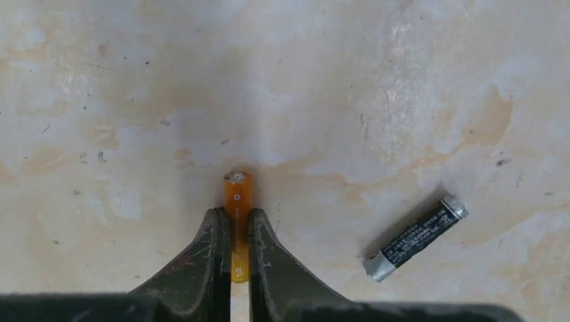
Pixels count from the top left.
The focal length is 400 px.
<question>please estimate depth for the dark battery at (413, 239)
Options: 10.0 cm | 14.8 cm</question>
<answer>14.8 cm</answer>
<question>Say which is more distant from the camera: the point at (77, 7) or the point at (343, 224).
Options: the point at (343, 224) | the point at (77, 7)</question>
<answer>the point at (343, 224)</answer>
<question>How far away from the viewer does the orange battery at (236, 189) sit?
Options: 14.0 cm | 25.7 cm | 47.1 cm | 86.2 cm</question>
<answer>14.0 cm</answer>
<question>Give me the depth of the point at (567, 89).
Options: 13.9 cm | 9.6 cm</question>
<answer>13.9 cm</answer>
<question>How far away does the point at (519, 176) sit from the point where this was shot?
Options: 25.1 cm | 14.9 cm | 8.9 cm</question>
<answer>14.9 cm</answer>
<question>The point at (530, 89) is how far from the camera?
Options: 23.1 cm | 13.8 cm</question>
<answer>13.8 cm</answer>
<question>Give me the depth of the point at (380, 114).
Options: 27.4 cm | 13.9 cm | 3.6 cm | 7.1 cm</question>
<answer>13.9 cm</answer>
